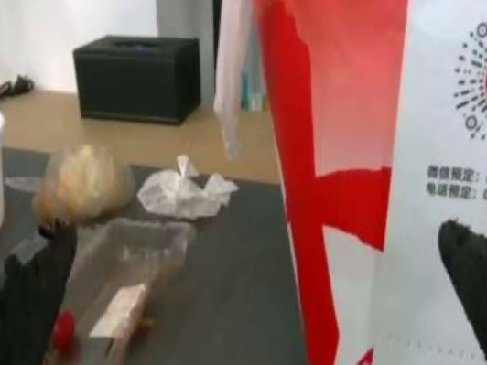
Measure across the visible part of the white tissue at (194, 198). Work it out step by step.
Actual size ≈ 8.5 cm
Edges: (151, 174), (218, 212)
Size in the image = √((218 − 151)² + (212 − 174)²) = 77 px
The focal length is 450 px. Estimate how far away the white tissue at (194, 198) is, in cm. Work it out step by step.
Depth = focal length × actual size ÷ size in the image = 450 × 8.5 ÷ 77 = 49.7 cm
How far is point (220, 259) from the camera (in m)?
0.459
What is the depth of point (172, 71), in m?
0.766
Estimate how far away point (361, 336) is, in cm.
23.7
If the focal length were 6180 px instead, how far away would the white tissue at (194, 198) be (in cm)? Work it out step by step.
Depth = focal length × actual size ÷ size in the image = 6180 × 8.5 ÷ 77 = 682.2 cm
